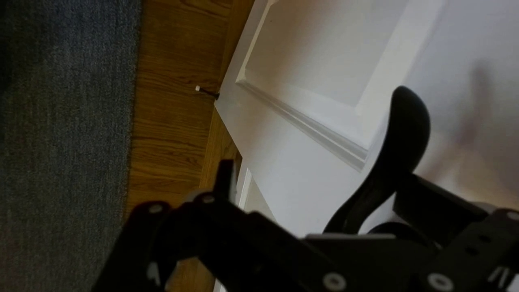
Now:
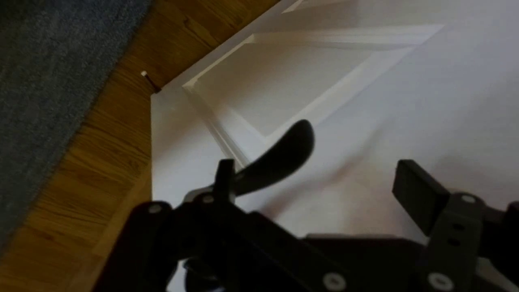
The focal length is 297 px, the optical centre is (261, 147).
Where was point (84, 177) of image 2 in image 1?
[154, 185]
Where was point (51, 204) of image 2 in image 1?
hidden
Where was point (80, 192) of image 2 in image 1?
[156, 200]
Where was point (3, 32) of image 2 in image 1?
[32, 80]
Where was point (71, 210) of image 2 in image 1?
hidden
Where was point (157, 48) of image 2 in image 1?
[166, 38]
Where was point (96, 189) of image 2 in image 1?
[168, 193]
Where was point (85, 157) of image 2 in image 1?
[147, 167]
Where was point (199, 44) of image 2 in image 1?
[204, 15]
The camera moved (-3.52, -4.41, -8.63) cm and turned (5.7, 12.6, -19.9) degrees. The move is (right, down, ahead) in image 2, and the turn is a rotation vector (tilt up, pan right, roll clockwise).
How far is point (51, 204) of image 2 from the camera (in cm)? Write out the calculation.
Same point in image 1: hidden, so can't triangulate
Depth ~ 103.0 cm
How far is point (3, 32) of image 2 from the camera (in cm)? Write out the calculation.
Same point in image 1: (32, 80)
Lens distortion: small
Without the rotation = (32, 80) rotated by (-5.7, -12.6, 19.9) degrees = (-41, 0)
Shift in x = -41 - 3 = -44 px
Pixels from centre = -41 - 261 = -302 px
Depth = (focal length * move right - pixels from centre * move ahead) / shift = (297 * (-3.52) - (-302) * (-8.63)) / (-44) = (-1045.44 - 2606.26) / (-44) = -3651.7 / (-44) = 83.0 cm
